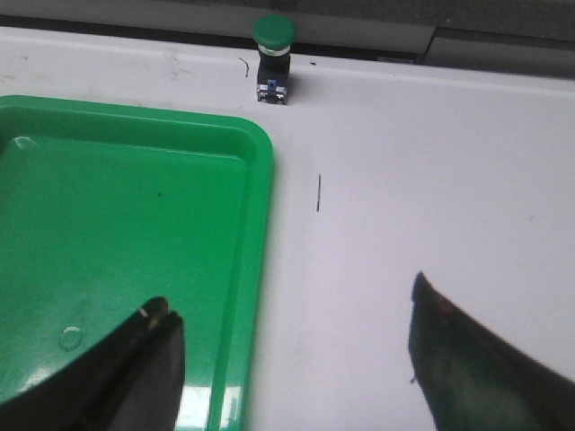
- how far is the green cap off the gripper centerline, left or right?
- left 1.4 centimetres
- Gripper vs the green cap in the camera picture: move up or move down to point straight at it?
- up
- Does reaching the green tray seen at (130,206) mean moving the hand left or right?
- left
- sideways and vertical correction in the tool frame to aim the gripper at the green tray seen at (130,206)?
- left 13.5 centimetres, down 6.1 centimetres
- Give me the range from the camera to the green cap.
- 37.9 centimetres
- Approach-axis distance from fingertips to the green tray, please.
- 25.2 centimetres
